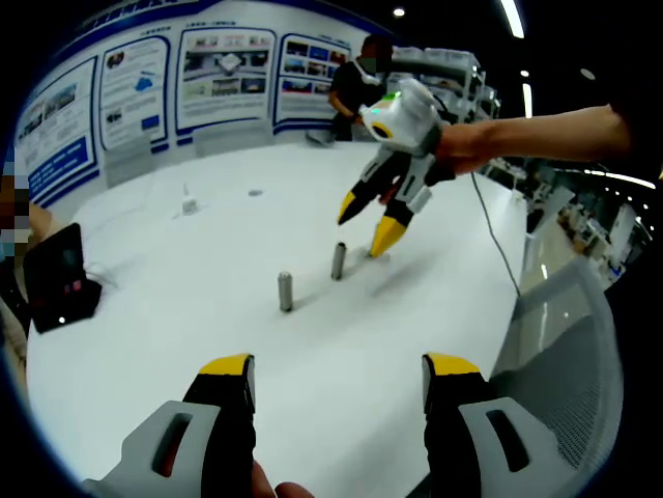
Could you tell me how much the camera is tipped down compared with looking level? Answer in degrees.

36°

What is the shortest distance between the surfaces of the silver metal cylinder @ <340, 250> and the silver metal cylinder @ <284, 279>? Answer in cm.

7.4 centimeters

